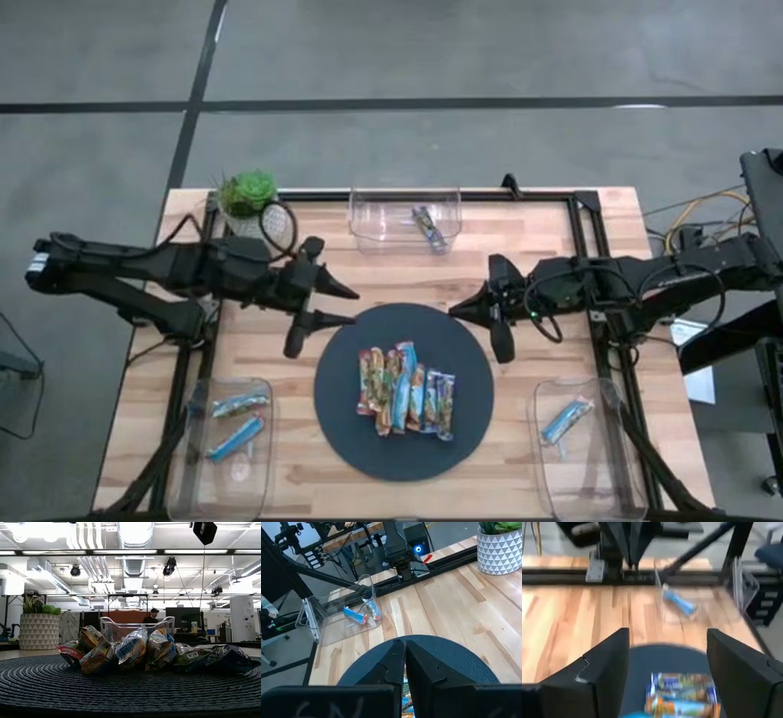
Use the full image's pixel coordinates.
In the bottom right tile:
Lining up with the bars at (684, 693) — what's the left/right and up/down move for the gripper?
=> 6 cm right / 25 cm down
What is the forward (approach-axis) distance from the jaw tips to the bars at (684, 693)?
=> 23 cm
